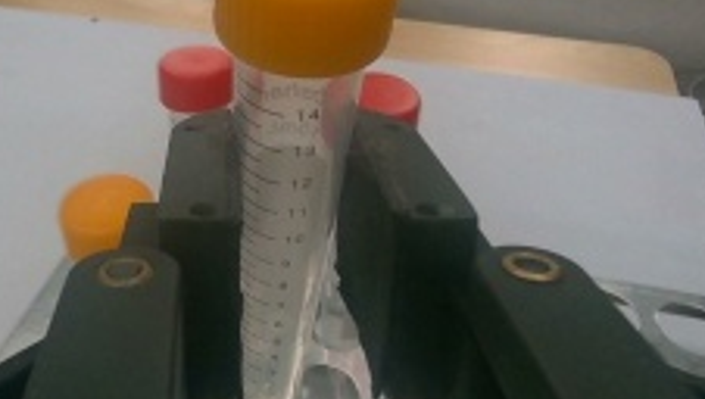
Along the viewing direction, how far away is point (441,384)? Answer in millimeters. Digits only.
84
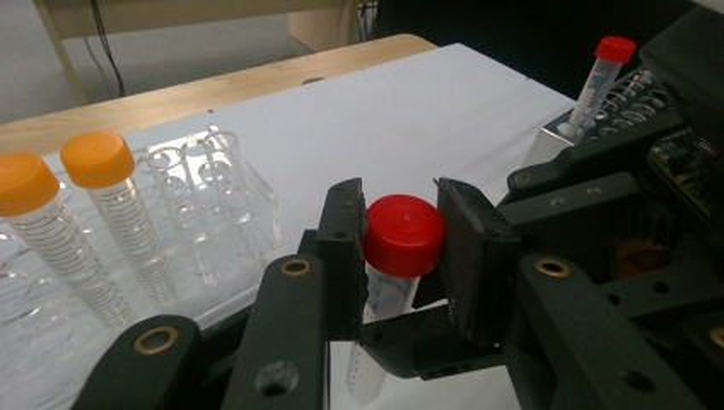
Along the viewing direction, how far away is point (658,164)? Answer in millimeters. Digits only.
102
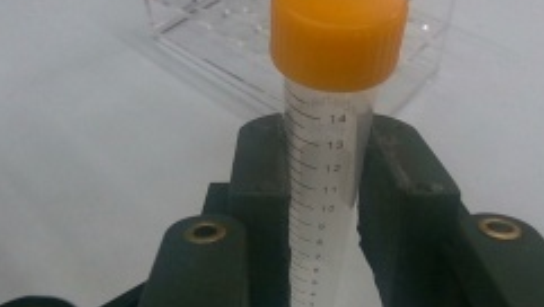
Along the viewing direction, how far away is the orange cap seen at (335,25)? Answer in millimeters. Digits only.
64
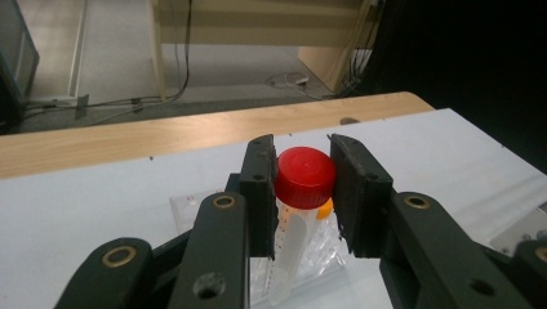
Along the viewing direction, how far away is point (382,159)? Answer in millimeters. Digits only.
428
